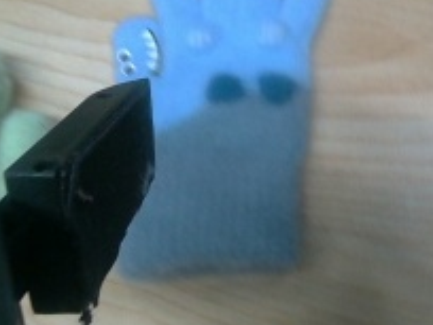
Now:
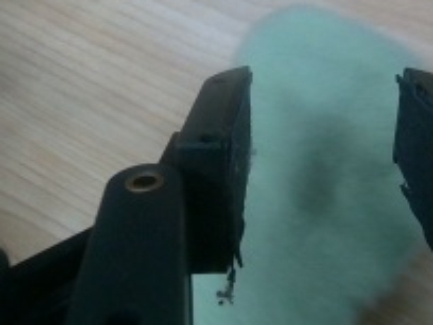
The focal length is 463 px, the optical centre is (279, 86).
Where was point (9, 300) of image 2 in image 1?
on the gripper
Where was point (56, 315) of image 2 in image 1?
on the gripper
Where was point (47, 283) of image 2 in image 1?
on the gripper
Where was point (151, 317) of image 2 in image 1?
on the gripper
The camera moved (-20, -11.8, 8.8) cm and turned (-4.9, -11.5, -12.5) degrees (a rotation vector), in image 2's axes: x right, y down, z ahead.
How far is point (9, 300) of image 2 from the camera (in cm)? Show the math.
In image 1: it moves with the camera, so can't triangulate
Estimated depth ≈ 5.5 cm
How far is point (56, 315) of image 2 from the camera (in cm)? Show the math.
In image 1: it moves with the camera, so can't triangulate
Estimated depth ≈ 6.0 cm
